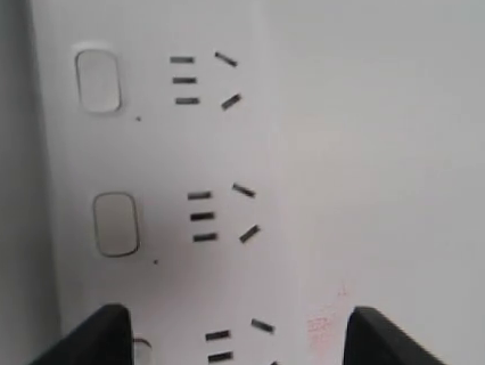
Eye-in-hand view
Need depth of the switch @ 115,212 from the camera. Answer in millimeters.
153 mm.
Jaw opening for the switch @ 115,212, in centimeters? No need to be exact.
1 cm.
